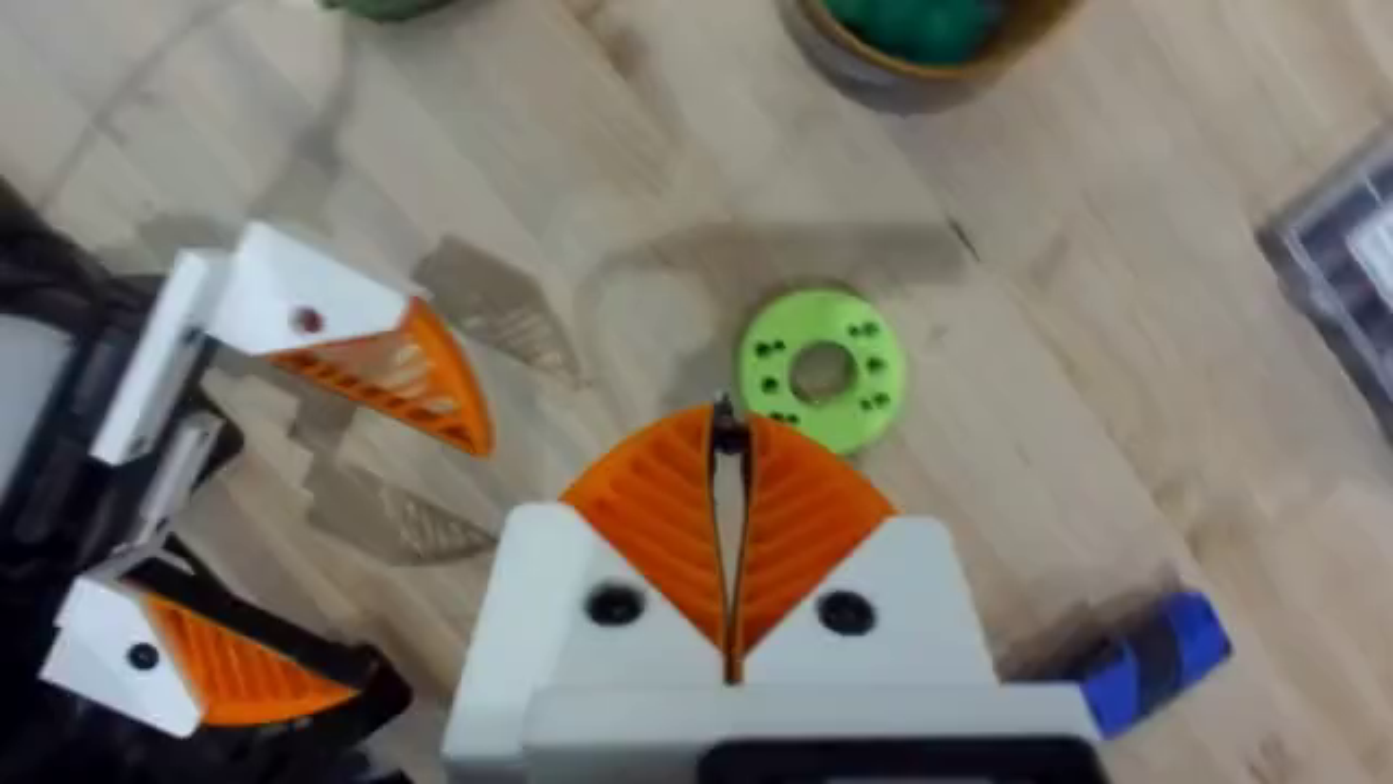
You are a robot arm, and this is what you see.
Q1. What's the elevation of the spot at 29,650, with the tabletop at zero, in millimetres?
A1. 187

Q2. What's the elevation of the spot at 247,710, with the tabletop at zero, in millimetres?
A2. 178

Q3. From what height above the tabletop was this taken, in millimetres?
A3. 431

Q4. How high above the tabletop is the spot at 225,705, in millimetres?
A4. 179

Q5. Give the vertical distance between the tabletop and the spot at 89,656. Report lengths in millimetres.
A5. 188

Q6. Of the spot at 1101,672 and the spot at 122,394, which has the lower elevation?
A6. spot at 1101,672

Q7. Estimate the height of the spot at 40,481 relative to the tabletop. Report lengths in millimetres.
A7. 203

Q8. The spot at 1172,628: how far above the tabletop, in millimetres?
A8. 29

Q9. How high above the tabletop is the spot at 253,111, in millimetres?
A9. 0

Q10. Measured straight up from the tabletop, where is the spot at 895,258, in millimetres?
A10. 0

